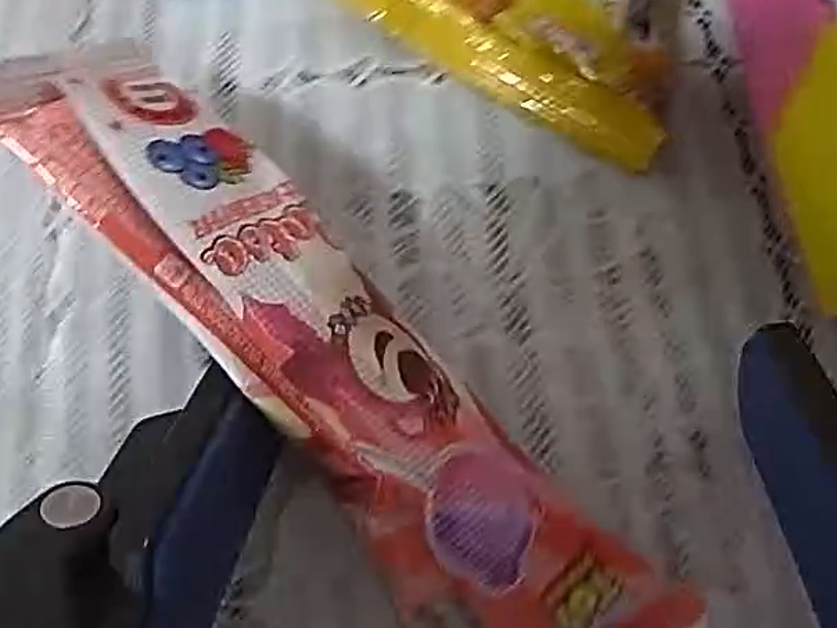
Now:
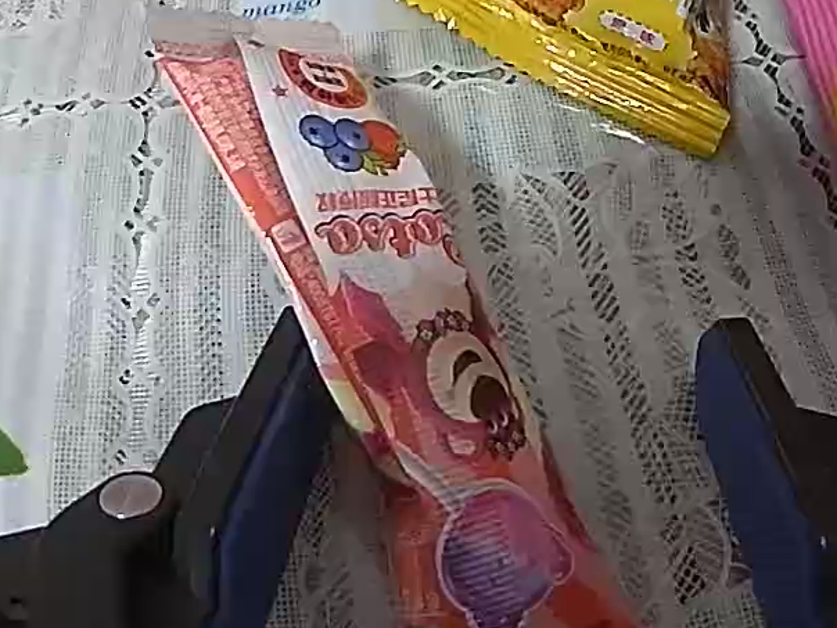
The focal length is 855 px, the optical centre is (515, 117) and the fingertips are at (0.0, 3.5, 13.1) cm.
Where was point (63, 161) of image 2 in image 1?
out of view
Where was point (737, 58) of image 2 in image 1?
[683, 62]
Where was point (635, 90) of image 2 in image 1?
[566, 100]
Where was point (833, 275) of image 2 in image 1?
[760, 305]
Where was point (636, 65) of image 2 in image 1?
[569, 74]
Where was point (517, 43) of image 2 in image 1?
[446, 42]
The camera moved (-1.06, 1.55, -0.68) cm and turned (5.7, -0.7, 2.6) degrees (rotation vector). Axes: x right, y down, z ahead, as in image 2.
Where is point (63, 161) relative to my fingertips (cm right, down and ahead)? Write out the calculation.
Match in image 1: out of view, so can't triangulate
Depth ≈ 13.9 cm
Right of the camera ≈ -8.2 cm
Down from the camera ≈ 0.8 cm
Offset = (right, down, depth) - fingertips = (-8.2, 0.8, 13.9) - (0.0, 3.5, 13.1) = (-8.2, -2.7, 0.8) cm
Is that point where the fingertips would close? no
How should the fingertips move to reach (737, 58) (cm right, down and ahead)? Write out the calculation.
Match in image 1: (683, 62)
Lens distortion: small
Without the rotation = (683, 62) rotated by (-5.7, 0.7, -2.6) degrees = (693, 139)
Shift in y = 139 - 58 = 81 px
Pixels from centre = 139 - 117 = 22 px
Depth = (focal length · move down - pixels from centre · move ahead) / shift = (855 · 1.55 - 22 · (-0.68)) / 81 = (1325.25 - (-14.96)) / 81 = 1340.21 / 81 = 16.5 cm
Right of the camera = (x - centre x) · depth / focal length = (737 - 515) · 16.5 / 855 = 4.3 cm
Down from the camera = (y - centre y) · depth / focal length = (58 - 117) · 16.5 / 855 = -1.1 cm
Offset = (right, down, depth) - fingertips = (4.3, -1.1, 16.5) - (0.0, 3.5, 13.1) = (4.3, -4.6, 3.4) cm
Is that point where the fingertips would close? no
